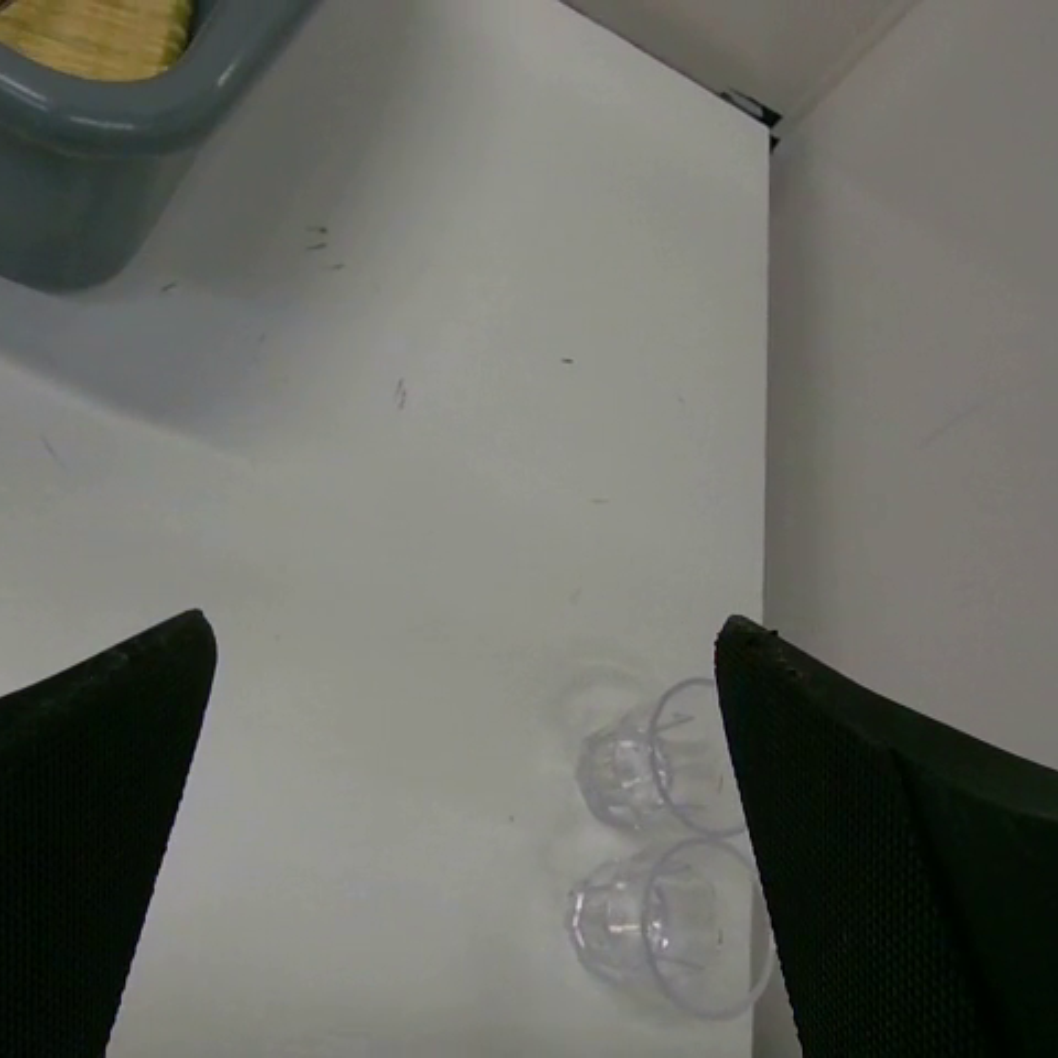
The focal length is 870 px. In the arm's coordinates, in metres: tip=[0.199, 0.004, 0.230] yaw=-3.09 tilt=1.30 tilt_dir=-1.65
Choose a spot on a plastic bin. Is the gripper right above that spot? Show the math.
Plastic bin: pixel (14, 164)
Where the gripper would land: (244, 774)
Error right in the picture ≈ -0.111 m
Error up in the picture ≈ 0.176 m
Picture right, in the arm's axes = (cos(yaw), sin(yaw)) = (cos(-3.09), sin(-3.09)) = (-0.999, -0.052)
Picture up, in the arm's axes = (-sin(yaw), cos(yaw)) = (0.052, -0.999)
Move = error right * picture right + error up * picture up = -0.111 * (-0.999, -0.052) + 0.176 * (0.052, -0.999) = (0.120, -0.170) m
Goal = tip + move = (0.199, 0.004) + (0.120, -0.170) = (0.319, -0.166) m
Distance to move = sqrt(0.120^2 + (-0.170)^2) = 0.208 m
Lined up (within 0.02 m)? 0.208 >= 0.02, so no
